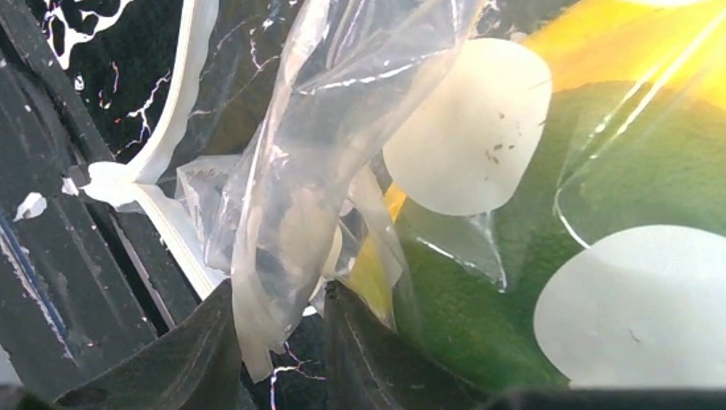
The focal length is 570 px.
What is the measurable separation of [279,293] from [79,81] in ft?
0.63

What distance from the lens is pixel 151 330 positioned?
28.1 cm

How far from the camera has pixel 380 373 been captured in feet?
0.28

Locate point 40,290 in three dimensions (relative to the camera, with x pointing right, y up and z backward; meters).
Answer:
(-0.182, -0.049, -0.301)

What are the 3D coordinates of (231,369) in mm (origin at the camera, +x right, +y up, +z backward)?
(-27, -33, -112)

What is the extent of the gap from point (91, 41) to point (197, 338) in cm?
20.7

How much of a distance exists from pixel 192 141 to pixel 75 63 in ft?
0.26

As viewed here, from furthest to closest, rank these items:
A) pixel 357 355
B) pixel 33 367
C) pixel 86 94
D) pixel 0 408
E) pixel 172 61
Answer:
pixel 33 367 > pixel 86 94 > pixel 172 61 > pixel 357 355 > pixel 0 408

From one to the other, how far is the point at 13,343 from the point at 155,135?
0.605ft

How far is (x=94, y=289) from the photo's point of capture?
28.9 cm

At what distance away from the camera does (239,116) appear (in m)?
0.23

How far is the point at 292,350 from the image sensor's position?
0.821 feet

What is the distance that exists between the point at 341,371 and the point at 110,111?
201 mm

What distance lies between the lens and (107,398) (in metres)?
0.07

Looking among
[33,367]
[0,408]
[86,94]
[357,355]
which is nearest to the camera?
[0,408]

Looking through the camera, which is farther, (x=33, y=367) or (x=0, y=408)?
(x=33, y=367)

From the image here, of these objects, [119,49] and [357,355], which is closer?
[357,355]

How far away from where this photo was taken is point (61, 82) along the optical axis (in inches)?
10.51

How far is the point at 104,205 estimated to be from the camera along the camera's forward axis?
10.93 inches

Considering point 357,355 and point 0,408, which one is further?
point 357,355

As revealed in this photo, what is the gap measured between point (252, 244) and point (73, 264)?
213 millimetres

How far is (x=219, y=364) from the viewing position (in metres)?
0.10

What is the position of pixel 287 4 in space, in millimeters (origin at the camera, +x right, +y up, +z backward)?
(-29, 76, -216)
